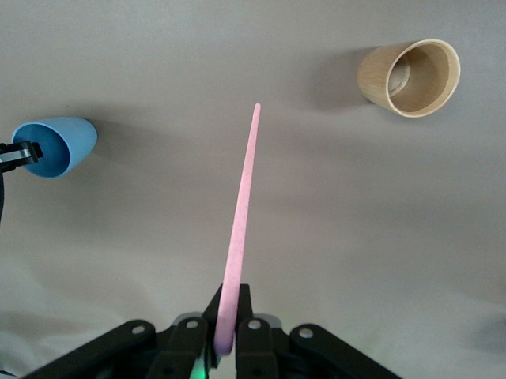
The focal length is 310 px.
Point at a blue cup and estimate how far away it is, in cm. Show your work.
Position in the image: (66, 138)
Opposite edges: (51, 119), (61, 176)
Size in the image = sqrt((61 - 51)^2 + (176 - 119)^2) = 58 px
Physical size: about 8.1 cm
Depth = focal length * physical size / size in the image = 310 * 8.1 / 58 = 43.3 cm
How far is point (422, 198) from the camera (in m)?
0.53
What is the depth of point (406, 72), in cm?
44.3
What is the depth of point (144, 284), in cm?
62.7
